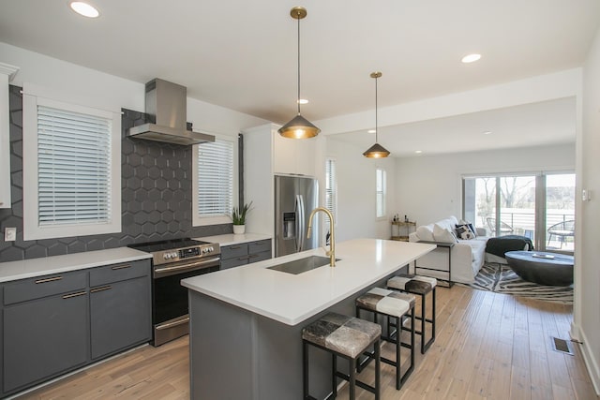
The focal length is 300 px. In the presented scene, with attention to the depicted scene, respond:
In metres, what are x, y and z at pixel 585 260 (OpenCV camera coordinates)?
(2.56, 0.55, 2.68)

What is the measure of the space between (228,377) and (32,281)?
5.34 ft

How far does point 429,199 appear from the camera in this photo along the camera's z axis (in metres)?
8.62

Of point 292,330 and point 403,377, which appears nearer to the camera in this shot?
point 292,330

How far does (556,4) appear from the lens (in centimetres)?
192

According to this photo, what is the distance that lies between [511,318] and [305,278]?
3034 millimetres

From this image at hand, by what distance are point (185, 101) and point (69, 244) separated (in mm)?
1816

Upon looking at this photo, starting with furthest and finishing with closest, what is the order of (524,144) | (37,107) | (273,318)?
(524,144)
(37,107)
(273,318)

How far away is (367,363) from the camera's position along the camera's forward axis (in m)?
2.47

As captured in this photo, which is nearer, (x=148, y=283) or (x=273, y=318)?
(x=273, y=318)

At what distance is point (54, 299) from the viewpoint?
7.37 feet

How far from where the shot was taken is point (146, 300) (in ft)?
9.07

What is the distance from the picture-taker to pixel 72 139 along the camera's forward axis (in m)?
2.80

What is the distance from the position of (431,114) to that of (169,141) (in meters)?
3.18

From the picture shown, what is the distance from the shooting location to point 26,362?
2.13 metres

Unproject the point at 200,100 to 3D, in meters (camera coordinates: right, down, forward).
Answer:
(-1.27, -1.27, 3.81)

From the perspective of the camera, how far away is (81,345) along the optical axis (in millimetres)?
2387

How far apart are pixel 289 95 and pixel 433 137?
3.59 metres

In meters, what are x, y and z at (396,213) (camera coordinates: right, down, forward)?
(2.97, 0.41, 9.22)

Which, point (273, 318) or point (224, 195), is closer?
point (273, 318)

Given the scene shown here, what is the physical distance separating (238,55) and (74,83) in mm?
1591

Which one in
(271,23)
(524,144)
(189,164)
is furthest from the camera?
(524,144)

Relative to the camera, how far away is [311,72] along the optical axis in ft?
9.77
